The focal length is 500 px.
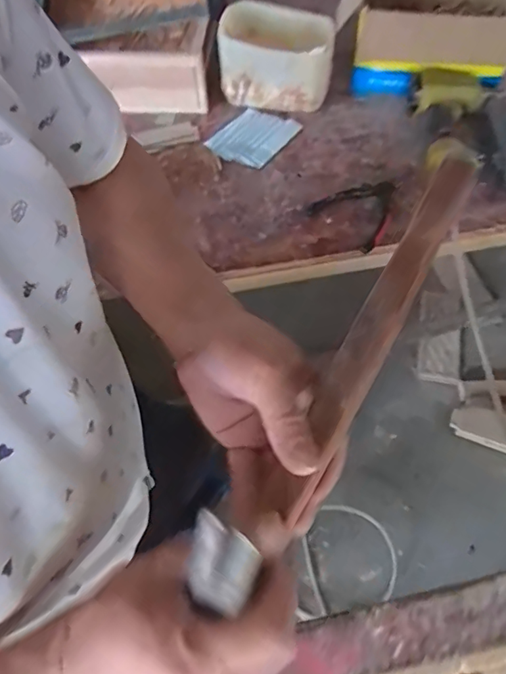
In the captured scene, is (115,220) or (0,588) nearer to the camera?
(0,588)

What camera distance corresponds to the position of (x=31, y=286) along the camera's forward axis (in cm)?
25.8

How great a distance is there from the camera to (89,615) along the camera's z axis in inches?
9.92

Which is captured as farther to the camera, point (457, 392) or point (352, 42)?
point (457, 392)

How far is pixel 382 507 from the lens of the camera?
1.258m

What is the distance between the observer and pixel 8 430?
24.4 cm

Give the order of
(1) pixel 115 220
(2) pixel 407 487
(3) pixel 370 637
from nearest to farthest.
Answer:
1. (1) pixel 115 220
2. (3) pixel 370 637
3. (2) pixel 407 487

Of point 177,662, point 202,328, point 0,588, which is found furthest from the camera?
point 202,328

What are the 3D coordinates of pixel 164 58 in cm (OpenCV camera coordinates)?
(-14.2, -44.7, 79.9)

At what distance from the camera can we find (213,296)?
34.1 cm

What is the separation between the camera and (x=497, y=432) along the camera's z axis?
1.330 metres

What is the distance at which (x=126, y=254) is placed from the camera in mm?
363

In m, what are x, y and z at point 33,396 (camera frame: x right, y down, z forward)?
(-0.113, 0.031, 0.261)

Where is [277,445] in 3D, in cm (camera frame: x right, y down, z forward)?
(1.4, 6.0, 27.8)

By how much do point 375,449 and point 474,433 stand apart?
0.263 meters

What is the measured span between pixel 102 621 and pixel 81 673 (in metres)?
0.027

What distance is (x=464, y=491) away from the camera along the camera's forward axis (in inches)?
50.37

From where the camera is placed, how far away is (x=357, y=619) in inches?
16.50

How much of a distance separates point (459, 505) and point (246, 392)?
3.807ft

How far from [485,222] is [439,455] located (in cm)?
79.2

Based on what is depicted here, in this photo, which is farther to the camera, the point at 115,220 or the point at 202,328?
the point at 115,220

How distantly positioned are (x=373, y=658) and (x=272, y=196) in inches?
23.17

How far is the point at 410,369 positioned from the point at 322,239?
89.0 cm
